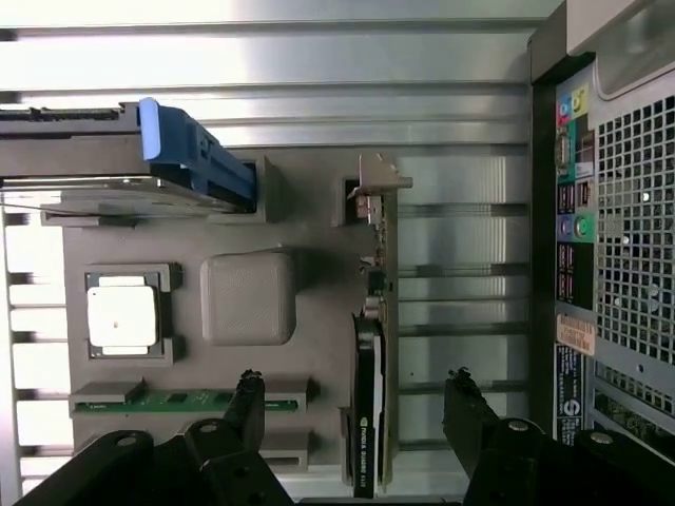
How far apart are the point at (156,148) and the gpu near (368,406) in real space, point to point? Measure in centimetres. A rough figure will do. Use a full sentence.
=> Measured point to point, the point at (156,148) and the gpu near (368,406) are 15 cm apart.
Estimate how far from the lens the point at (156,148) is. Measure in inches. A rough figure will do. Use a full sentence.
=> From the viewpoint of this photo, the point at (156,148) is 4 in away.
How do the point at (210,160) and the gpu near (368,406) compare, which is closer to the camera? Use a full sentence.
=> Checking the point at (210,160) against the gpu near (368,406), the one with less depth is the point at (210,160).
